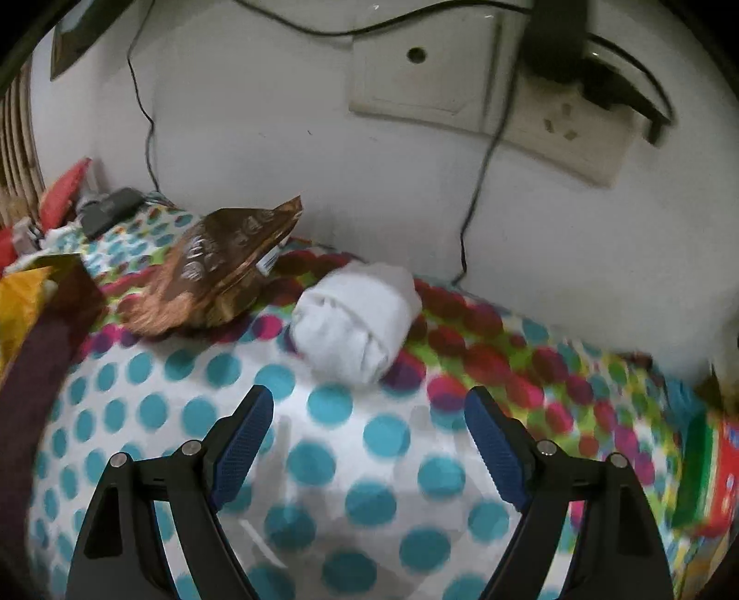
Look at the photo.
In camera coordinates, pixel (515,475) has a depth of 64 millimetres.
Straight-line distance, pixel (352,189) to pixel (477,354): 146 millimetres.
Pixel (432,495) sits 114 millimetres from the camera.
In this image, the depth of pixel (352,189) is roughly 196 millimetres.
